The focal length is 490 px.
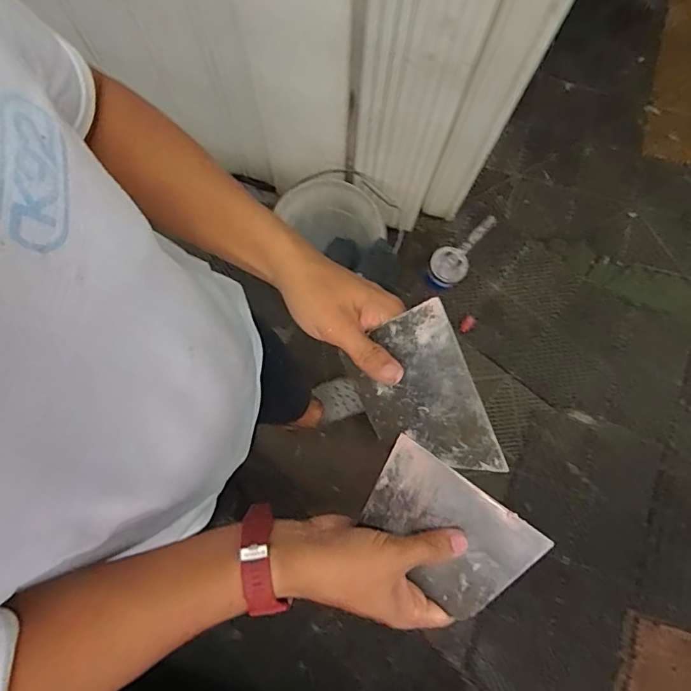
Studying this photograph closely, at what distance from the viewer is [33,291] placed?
0.784ft

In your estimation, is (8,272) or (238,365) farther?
(238,365)

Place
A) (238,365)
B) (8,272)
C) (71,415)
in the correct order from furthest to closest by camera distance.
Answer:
(238,365) > (71,415) > (8,272)

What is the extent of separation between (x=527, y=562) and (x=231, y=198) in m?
0.381

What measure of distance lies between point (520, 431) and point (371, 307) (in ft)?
4.118

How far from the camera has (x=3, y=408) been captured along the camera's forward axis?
0.768 feet

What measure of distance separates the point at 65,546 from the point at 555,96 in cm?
193.8

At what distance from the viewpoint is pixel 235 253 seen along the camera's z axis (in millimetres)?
418

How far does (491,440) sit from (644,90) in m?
1.903

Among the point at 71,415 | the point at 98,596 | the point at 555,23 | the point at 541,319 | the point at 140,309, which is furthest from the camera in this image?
the point at 541,319

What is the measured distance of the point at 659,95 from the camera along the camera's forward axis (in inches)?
68.03

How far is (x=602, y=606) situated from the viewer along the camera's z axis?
139.8 cm

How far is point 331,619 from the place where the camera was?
4.490ft

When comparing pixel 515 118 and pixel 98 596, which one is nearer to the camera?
pixel 98 596

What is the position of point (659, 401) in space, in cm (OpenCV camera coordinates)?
(97.3, 17.5, 152.4)

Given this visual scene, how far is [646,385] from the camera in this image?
1.536m

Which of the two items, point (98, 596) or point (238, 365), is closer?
point (98, 596)

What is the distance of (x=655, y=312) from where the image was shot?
1572mm

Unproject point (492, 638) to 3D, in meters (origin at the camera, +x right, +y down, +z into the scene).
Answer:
(0.409, 0.813, 1.365)

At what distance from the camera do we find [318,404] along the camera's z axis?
4.600 ft

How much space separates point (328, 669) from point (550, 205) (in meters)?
1.573

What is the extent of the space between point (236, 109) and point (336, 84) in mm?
285

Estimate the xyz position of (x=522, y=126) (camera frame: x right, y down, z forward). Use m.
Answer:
(0.605, -0.748, 1.678)
